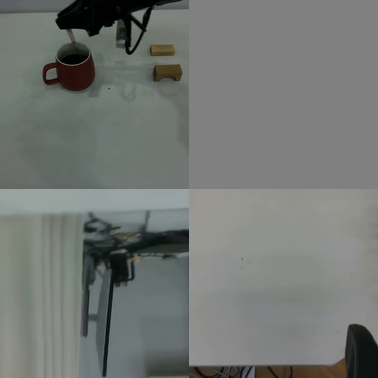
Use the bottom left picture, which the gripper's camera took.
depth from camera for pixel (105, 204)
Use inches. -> About 24.7 inches
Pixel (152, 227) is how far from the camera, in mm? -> About 1289 millimetres
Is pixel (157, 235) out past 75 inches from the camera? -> No
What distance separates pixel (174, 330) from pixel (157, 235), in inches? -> About 43.3 inches
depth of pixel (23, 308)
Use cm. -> About 70.4 centimetres
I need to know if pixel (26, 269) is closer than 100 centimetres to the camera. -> Yes
